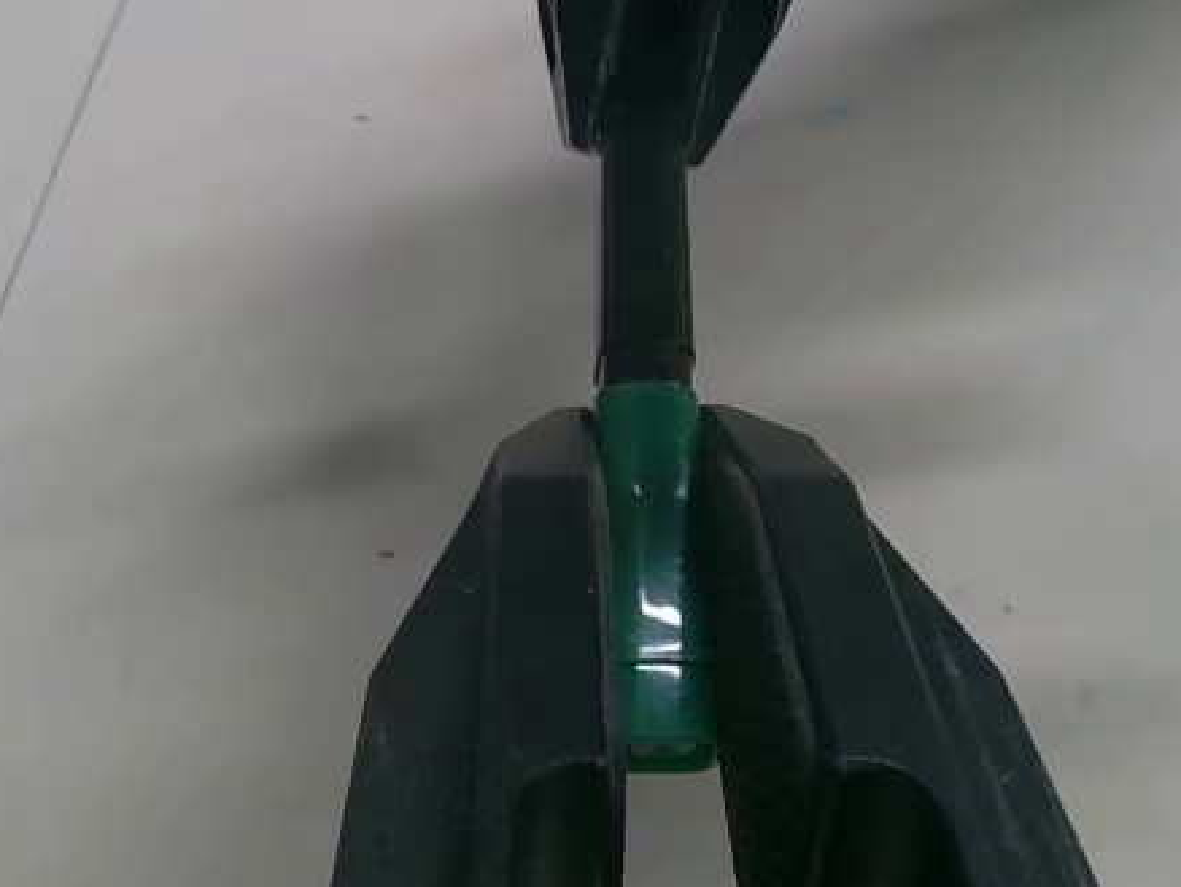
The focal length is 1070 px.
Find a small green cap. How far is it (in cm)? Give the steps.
Location: (651, 580)
Opposite edges: (644, 381), (661, 771)
Apparent span = sqrt((661 - 644)^2 + (771 - 381)^2) = 390 px
True span: about 3.3 cm
Distance = focal length * true span / apparent span = 1070 * 3.3 / 390 = 9.1 cm
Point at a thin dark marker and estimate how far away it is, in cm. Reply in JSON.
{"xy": [645, 262], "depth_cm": 10.4}
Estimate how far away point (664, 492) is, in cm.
9.1
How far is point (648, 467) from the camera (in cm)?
9.3
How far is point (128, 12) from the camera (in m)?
0.350
